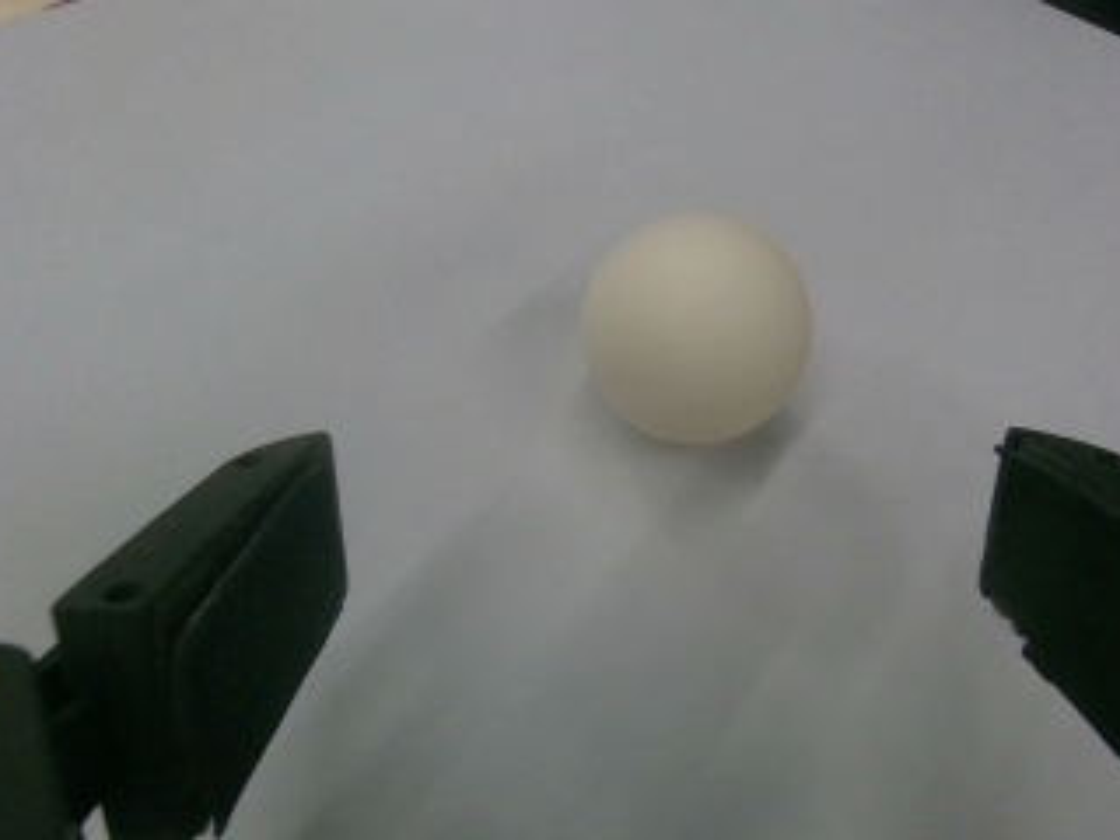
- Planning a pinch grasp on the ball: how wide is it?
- 0.036m
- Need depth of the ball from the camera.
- 0.115m
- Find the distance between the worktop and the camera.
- 0.155m
